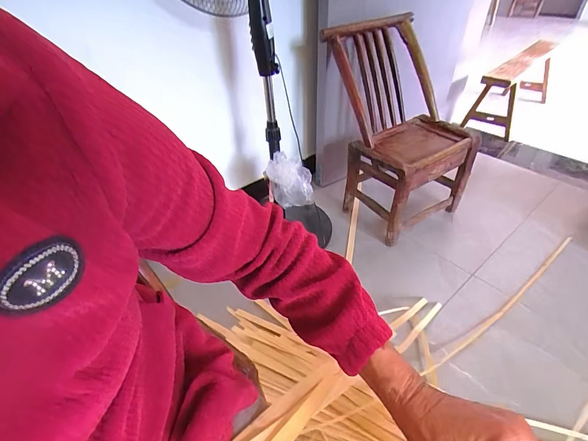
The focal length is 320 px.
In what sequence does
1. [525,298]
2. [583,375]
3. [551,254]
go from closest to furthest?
[583,375] → [525,298] → [551,254]

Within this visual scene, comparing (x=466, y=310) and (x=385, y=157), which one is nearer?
(x=466, y=310)

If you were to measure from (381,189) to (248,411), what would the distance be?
119.6 centimetres

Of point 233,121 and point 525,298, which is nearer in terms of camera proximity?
point 525,298

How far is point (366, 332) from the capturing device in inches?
11.99

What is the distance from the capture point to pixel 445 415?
0.854 feet

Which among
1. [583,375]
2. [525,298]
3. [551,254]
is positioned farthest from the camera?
[551,254]

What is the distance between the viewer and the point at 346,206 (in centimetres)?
127.7

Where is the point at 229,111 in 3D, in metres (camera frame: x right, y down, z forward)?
(-0.229, -0.387, 1.148)

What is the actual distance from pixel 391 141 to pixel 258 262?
0.949 m

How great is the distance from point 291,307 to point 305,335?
0.033 metres

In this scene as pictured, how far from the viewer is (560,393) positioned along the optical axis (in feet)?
2.654

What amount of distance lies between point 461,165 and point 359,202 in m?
0.378

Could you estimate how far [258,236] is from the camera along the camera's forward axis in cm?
31.4

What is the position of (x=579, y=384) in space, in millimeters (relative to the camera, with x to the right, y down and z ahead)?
(716, 412, 812)

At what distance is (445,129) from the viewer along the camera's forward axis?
1157 mm

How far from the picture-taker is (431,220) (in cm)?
123.0

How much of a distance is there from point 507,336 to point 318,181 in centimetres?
89.9

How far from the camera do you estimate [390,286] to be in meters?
1.035

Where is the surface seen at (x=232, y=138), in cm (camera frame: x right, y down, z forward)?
(-23.8, -31.8, 125.9)

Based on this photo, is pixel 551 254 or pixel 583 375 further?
pixel 551 254

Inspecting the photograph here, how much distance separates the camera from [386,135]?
3.906 ft

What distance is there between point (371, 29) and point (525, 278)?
989 mm
